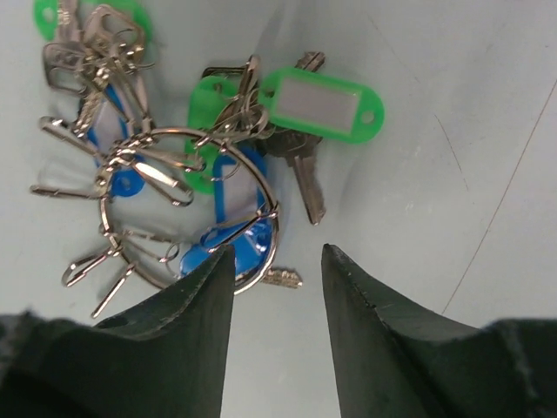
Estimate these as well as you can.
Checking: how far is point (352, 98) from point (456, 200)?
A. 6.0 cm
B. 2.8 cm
A
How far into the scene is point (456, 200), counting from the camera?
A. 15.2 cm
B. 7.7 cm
A
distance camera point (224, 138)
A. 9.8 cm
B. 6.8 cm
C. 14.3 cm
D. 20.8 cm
C
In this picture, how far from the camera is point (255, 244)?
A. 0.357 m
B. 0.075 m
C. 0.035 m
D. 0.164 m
D
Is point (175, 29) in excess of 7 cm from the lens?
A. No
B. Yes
B
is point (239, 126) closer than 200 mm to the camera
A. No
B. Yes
B
